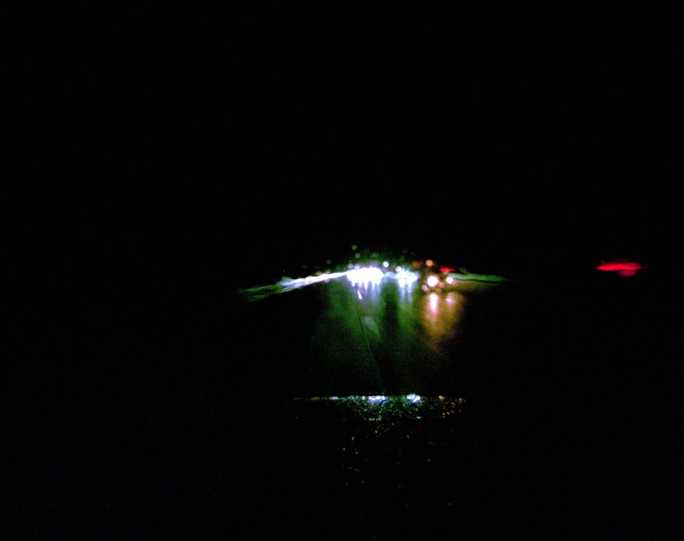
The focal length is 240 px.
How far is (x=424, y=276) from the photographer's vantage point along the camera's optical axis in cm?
2004

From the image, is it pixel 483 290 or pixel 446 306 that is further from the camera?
pixel 483 290

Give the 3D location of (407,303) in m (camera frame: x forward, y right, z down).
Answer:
(11.78, 3.12, 1.50)

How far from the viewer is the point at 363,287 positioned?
2426cm

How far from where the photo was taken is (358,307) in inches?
422

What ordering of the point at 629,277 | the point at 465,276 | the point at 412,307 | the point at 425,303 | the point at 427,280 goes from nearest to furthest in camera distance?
the point at 412,307 → the point at 425,303 → the point at 629,277 → the point at 427,280 → the point at 465,276

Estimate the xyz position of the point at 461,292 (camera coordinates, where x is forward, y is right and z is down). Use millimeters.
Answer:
(16267, 8011, 1309)

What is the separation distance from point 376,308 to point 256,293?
5312 mm

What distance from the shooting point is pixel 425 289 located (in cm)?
1940

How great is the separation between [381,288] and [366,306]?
34.5 ft

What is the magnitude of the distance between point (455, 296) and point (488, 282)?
442 inches

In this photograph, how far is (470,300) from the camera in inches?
488

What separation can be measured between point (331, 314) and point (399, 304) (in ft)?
12.4

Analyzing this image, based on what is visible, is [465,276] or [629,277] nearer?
[629,277]

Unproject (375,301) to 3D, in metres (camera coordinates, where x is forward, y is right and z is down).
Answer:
(12.88, 1.71, 1.51)

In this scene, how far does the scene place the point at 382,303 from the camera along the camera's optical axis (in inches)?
479

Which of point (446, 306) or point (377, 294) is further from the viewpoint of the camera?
point (377, 294)

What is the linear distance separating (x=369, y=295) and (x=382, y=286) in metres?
8.22

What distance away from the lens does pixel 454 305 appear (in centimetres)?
1088

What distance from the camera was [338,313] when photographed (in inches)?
369

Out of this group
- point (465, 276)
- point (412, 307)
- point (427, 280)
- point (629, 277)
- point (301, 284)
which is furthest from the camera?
point (465, 276)

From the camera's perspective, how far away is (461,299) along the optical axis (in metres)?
12.9

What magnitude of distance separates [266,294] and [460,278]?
24774 millimetres
